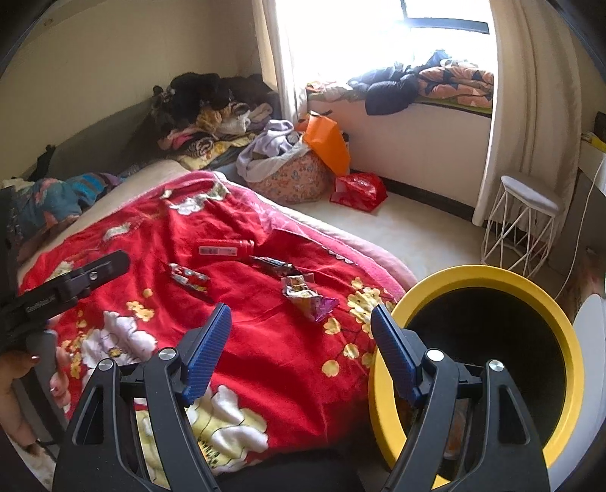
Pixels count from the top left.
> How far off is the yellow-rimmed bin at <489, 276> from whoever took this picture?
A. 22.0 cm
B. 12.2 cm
A.
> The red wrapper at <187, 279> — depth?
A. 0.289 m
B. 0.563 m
A.
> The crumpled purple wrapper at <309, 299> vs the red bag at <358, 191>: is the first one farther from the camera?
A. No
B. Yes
A.
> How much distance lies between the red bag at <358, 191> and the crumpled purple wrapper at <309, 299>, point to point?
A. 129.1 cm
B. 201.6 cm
A.
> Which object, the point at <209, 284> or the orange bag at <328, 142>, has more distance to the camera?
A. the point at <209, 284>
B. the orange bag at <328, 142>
B.
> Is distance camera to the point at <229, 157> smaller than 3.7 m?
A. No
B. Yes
B.
